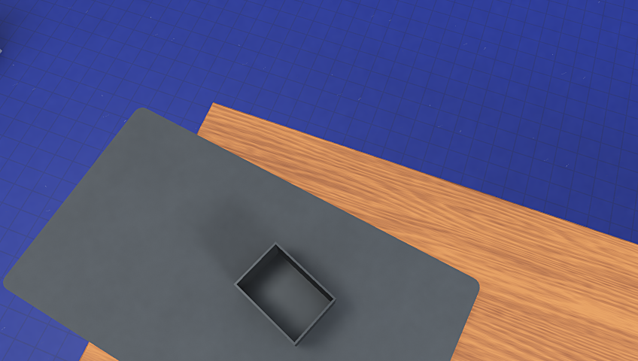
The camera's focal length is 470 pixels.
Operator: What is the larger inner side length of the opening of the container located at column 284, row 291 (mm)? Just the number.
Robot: 73
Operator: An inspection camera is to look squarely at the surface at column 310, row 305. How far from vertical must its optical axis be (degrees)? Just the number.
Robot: 0
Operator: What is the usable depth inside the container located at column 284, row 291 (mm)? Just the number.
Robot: 37
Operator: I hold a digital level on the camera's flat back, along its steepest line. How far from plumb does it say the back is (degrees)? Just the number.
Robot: 69
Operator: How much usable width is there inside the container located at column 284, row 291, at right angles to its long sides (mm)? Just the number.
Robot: 50
